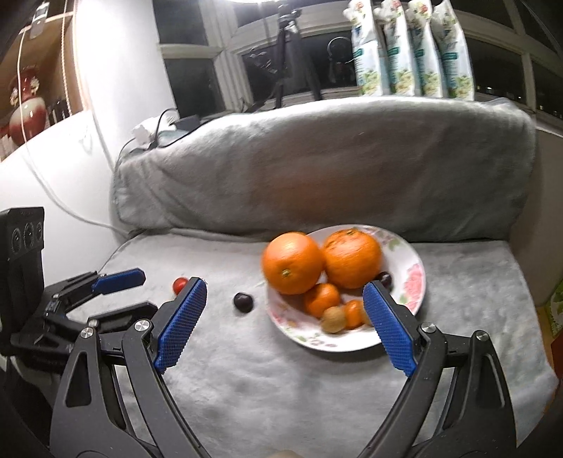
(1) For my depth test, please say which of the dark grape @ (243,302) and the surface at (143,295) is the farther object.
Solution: surface at (143,295)
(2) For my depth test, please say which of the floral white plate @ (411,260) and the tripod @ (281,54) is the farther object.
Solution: tripod
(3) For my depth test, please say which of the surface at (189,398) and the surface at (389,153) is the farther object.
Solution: surface at (389,153)
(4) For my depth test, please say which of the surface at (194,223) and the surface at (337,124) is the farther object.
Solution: surface at (194,223)
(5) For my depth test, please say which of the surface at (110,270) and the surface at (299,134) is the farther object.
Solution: surface at (110,270)
